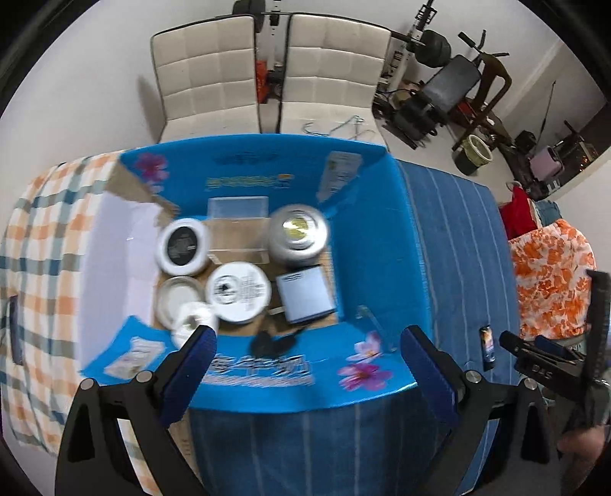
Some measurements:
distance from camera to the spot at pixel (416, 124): 1272 mm
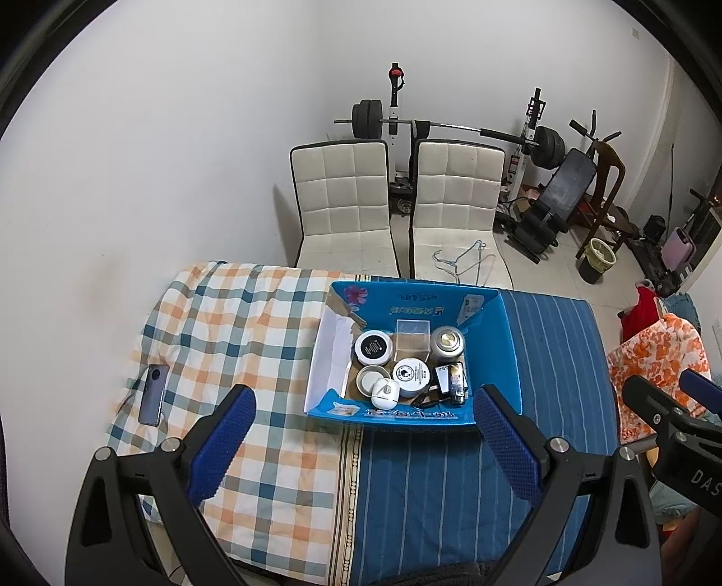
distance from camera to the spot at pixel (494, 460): 409 mm
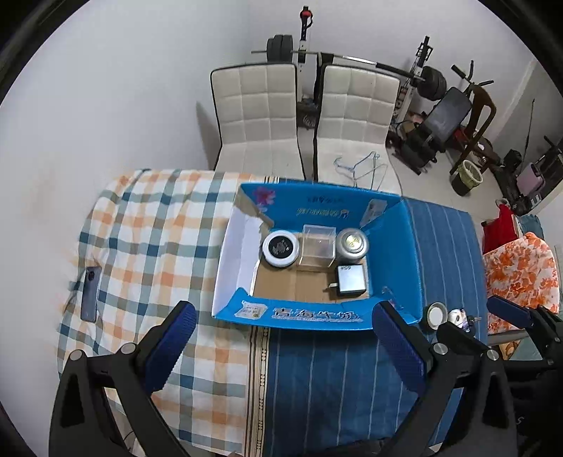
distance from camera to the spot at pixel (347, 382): 326 mm
